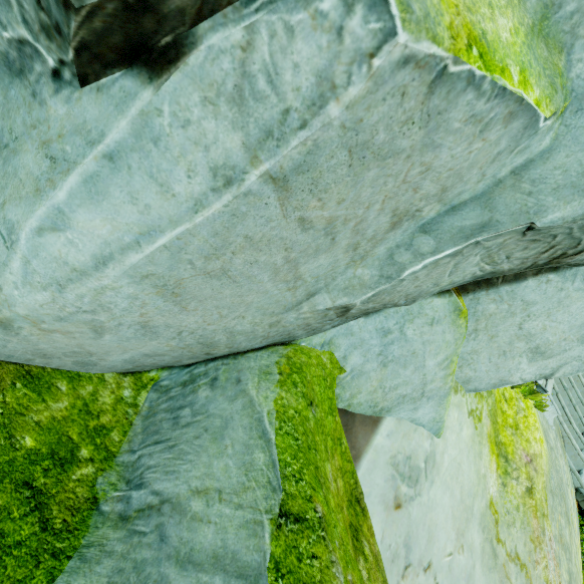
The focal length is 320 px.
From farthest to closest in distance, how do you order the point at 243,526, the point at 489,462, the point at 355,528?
the point at 489,462, the point at 355,528, the point at 243,526

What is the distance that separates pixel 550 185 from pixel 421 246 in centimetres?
46

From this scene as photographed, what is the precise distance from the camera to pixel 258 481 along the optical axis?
46.9 inches

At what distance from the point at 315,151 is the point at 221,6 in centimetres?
37

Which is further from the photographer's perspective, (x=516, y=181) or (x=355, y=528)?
(x=355, y=528)

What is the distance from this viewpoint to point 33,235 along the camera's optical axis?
3.04 feet

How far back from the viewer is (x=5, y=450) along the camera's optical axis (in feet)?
3.79

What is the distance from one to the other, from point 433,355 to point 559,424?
5.68 metres

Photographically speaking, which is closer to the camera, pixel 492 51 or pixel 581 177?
pixel 492 51

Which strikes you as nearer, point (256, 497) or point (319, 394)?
point (256, 497)

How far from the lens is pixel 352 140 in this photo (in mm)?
867

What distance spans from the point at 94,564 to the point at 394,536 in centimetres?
163

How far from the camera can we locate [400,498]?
6.72 ft

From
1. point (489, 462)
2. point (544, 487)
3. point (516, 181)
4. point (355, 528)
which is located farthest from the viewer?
point (544, 487)

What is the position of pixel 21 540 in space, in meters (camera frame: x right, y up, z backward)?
(-0.92, -0.85, -1.06)

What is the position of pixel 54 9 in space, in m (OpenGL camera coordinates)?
(-0.52, 0.62, -0.69)

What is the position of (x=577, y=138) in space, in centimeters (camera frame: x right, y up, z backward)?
(98, 53, -113)

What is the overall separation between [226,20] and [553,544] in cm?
515

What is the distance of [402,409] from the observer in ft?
7.17

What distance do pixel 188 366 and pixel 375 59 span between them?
1.65m

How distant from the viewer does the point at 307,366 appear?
1727mm

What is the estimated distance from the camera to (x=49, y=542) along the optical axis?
1.12 metres

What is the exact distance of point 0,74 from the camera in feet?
2.98
